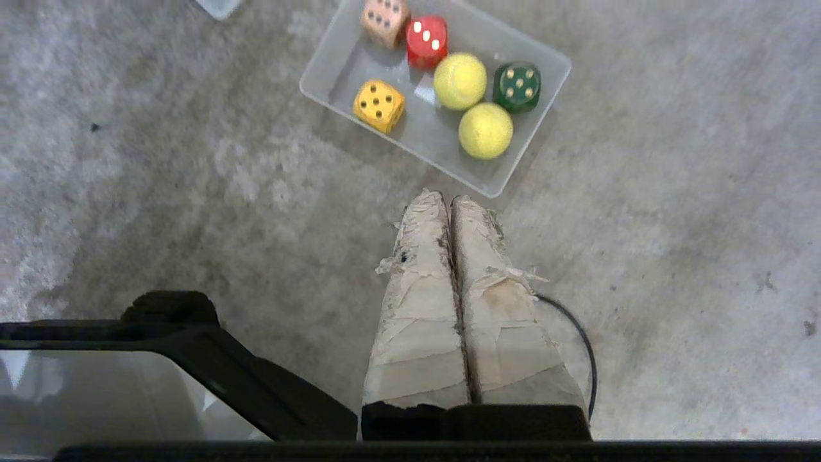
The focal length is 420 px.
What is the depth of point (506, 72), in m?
0.477
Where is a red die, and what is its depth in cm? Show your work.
Position in the image: (426, 33)
Edges: (406, 42), (447, 42)
Apparent span = 447 - 406 = 41 px
True span ≈ 4.8 cm
Depth = focal length * true span / apparent span = 420 * 4.8 / 41 = 49.2 cm
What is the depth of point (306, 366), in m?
0.563
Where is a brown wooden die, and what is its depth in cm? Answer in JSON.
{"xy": [383, 23], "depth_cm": 48.2}
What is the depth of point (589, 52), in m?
0.523
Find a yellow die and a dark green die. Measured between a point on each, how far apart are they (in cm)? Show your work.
Yellow die: pixel (377, 101), depth ≈ 49.1 cm
Dark green die: pixel (517, 79), depth ≈ 47.7 cm
Difference in the image plane ≈ 16.4 cm
Depth difference = 49.1 - 47.7 = 1.4 cm
Total distance = sqrt(difference in the image plane^2 + depth difference^2) = sqrt(16.4^2 + 1.4^2) = 16.5 cm
